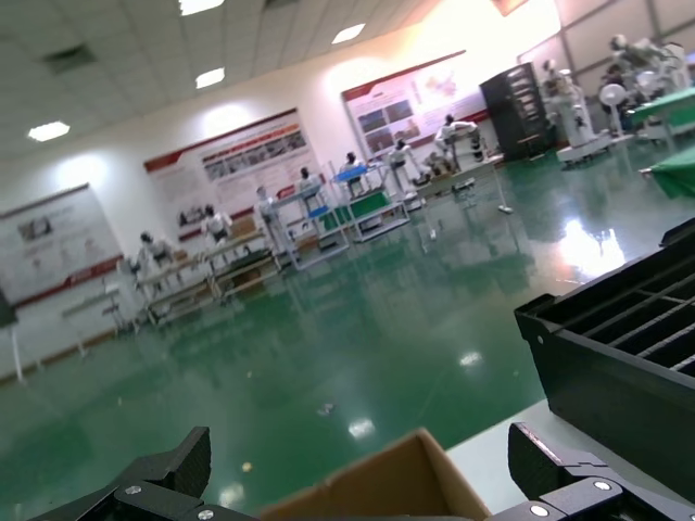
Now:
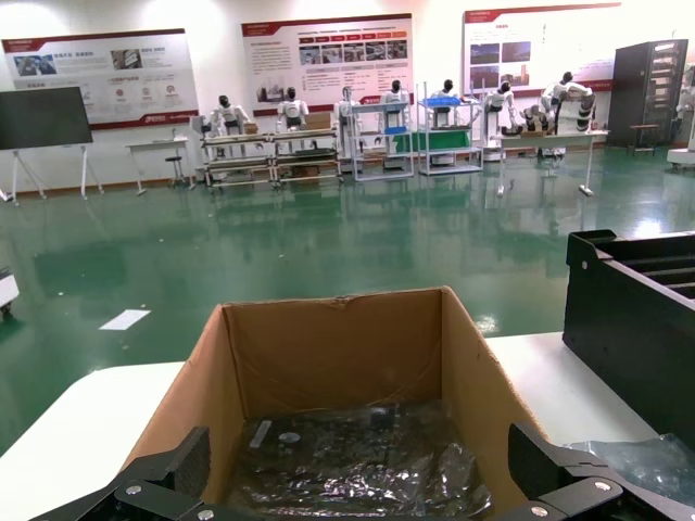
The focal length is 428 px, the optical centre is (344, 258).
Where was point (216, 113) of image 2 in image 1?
[142, 251]
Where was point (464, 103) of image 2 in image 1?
[370, 168]
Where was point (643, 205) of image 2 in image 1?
[558, 207]
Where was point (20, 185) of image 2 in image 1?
out of view
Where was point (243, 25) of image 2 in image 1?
[145, 164]
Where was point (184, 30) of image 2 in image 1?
[88, 185]
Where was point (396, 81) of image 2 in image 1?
[304, 168]
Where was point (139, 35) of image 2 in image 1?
[44, 203]
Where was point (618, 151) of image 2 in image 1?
[517, 165]
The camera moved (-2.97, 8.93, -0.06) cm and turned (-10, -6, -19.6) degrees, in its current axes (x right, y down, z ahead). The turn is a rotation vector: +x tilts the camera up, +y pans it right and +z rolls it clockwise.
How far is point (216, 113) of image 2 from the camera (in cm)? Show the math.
Same point in image 1: (142, 251)
Lens distortion: small
Without the rotation = (142, 251) rotated by (10, 6, 19.6) degrees = (215, 119)
Parallax in y = 119 − 113 = 6 px, too small to triangulate
Estimated depth ≈ 642.4 cm
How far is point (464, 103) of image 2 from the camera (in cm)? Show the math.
Same point in image 1: (370, 168)
Lens distortion: small
Without the rotation = (370, 168) rotated by (10, 6, 19.6) degrees = (461, 109)
Parallax in y = 109 − 103 = 6 px, too small to triangulate
Estimated depth ≈ 623.5 cm
